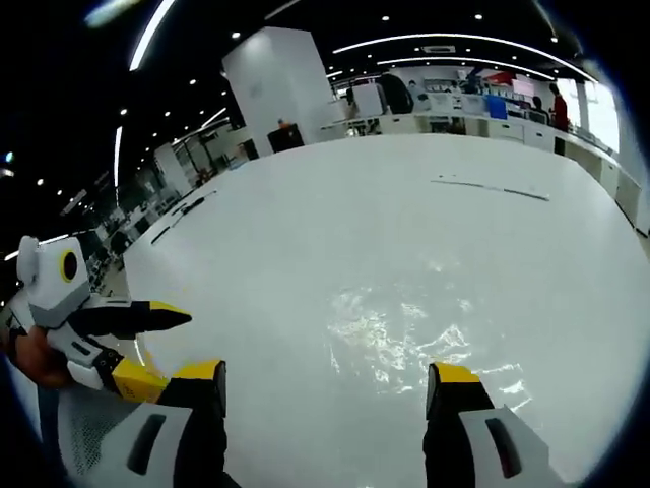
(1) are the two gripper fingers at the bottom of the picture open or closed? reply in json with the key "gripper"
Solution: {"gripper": "open"}
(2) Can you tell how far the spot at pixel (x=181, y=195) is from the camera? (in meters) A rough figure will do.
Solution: The distance from the camera to the spot at pixel (x=181, y=195) comes out to 4.42 meters.
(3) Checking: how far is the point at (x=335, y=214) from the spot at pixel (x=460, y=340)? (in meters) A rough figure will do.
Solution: The Euclidean distance from the point at (x=335, y=214) to the spot at pixel (x=460, y=340) measures 0.31 meters.
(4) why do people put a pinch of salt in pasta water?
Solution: it seasons the pasta as it cooks so it tastes less bland.
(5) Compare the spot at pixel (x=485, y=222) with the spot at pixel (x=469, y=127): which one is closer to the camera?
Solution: Of the spot at pixel (x=485, y=222) and the spot at pixel (x=469, y=127), the shallower in depth is the spot at pixel (x=485, y=222).
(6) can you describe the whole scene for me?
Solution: it's a wide fisheye view over a big, shiny white surface in a large indoor space with a dark ceiling and lots of lights. yellow-tipped gripper parts show along the bottom, with another white and black device held on the left. desks and other furniture are visible in the background.
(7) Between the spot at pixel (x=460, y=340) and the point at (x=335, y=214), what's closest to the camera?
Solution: Looking at the spot at pixel (x=460, y=340) and the point at (x=335, y=214), what sits nearer the lens is the spot at pixel (x=460, y=340).
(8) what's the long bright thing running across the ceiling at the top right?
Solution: a strip light
